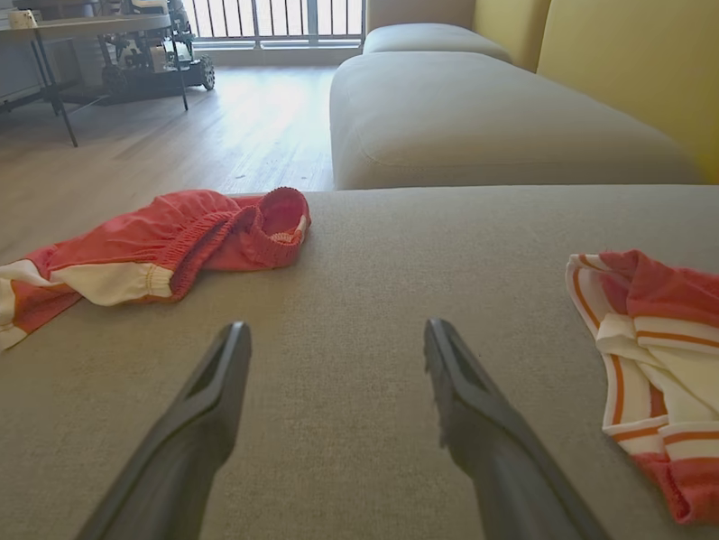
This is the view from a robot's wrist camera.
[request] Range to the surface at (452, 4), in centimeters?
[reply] 247 cm
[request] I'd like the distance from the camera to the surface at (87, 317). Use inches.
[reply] 12 in
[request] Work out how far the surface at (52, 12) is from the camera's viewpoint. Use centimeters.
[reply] 231 cm
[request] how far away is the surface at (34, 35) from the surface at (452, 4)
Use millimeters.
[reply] 2076 mm
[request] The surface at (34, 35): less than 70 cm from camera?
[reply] No
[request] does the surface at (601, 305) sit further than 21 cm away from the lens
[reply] Yes
